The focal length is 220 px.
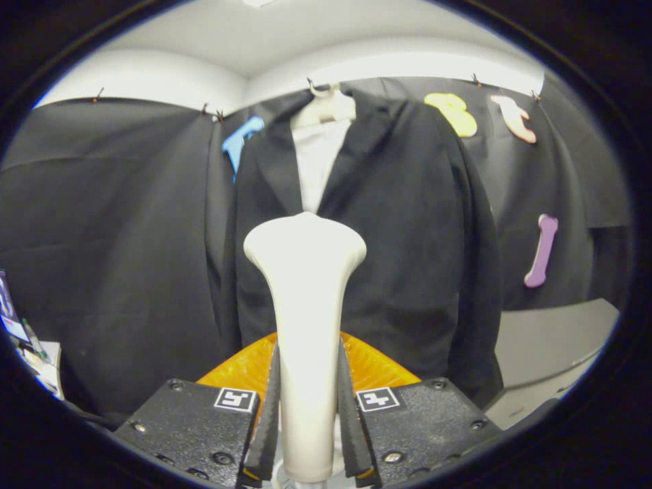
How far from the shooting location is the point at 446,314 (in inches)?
9.83

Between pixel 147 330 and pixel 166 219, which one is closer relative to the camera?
pixel 147 330

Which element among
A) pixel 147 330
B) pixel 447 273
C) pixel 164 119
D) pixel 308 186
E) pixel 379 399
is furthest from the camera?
pixel 164 119

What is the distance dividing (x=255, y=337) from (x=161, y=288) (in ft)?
1.96

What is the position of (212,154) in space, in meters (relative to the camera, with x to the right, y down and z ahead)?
(-0.553, -0.519, 0.893)

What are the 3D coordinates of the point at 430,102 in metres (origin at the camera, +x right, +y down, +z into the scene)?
(0.425, -0.637, 0.598)

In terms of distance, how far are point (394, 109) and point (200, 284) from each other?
924 millimetres

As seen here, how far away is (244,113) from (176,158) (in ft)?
1.51

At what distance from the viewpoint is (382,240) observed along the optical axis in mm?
268

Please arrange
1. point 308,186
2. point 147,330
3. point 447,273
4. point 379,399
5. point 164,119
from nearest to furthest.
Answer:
point 379,399 → point 447,273 → point 308,186 → point 147,330 → point 164,119

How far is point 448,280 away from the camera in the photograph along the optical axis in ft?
0.79

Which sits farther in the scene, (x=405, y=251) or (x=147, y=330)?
(x=147, y=330)

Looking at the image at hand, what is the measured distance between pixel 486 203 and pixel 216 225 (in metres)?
0.95

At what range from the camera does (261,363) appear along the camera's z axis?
3.76 inches

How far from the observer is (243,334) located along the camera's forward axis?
32.1cm

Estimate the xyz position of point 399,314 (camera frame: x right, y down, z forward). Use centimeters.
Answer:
(9.5, 10.3, 25.8)

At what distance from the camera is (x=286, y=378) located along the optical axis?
89mm

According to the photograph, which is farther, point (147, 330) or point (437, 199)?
point (147, 330)

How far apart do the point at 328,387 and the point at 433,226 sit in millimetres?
237

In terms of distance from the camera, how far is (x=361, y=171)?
27.1 centimetres

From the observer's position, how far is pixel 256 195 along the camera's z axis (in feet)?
1.06

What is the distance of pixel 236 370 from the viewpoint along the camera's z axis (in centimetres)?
8.4

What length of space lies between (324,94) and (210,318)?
3.190ft
